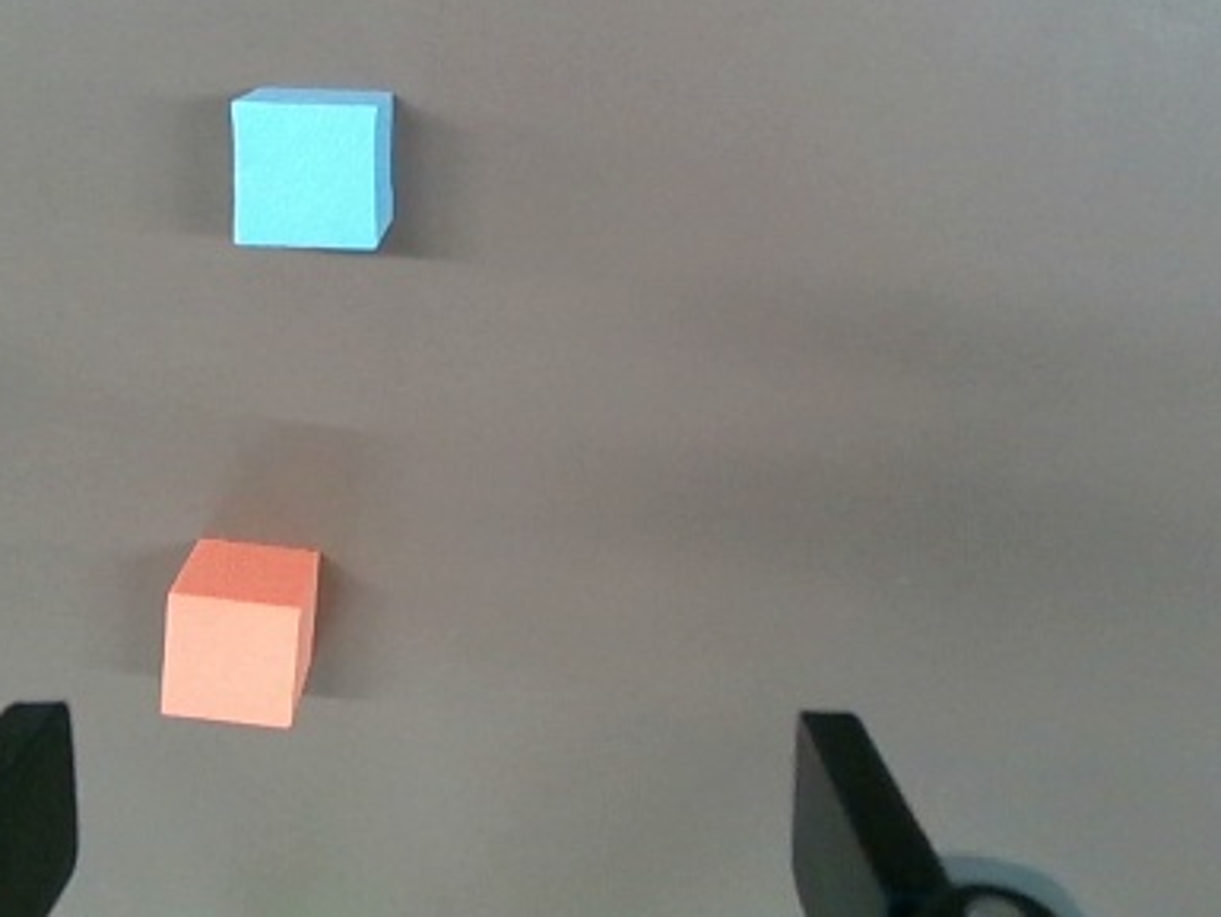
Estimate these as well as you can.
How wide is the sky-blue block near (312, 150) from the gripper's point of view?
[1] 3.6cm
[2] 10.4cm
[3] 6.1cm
3
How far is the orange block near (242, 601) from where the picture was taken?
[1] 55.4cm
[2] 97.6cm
1
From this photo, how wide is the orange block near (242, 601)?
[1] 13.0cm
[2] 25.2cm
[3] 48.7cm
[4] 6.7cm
4
